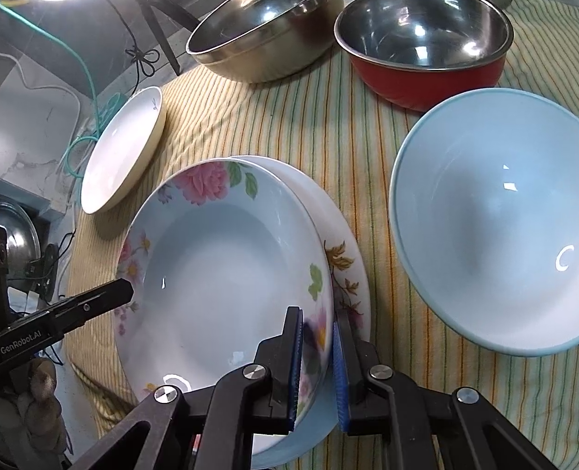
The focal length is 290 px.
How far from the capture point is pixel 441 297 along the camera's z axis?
3.34 inches

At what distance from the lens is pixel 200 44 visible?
212 mm

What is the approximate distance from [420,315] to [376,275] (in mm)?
33

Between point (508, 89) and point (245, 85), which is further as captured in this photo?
point (245, 85)

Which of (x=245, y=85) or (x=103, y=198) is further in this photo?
(x=103, y=198)

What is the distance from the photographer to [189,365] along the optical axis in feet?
0.56

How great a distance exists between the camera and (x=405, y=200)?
10.0 cm

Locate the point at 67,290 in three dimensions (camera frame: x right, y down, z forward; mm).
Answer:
(-342, 79, 334)

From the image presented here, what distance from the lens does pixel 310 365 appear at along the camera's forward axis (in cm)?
11.0

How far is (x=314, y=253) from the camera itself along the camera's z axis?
12.1 centimetres

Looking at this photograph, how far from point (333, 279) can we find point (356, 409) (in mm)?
68

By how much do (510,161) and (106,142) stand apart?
0.46 metres

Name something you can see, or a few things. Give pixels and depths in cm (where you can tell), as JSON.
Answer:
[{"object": "steel bowl", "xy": [265, 21]}, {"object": "red steel-lined bowl", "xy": [427, 31], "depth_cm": 14.9}, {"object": "pale blue bowl", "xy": [510, 230], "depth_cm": 11.3}, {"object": "flatter flowered plate", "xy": [344, 248], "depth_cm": 13.1}]

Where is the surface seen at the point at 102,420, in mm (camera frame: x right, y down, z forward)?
(-233, 218, 234)

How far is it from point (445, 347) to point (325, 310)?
72mm

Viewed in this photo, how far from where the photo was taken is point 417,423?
0.05 metres

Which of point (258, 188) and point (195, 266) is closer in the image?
point (258, 188)

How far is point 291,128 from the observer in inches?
8.03
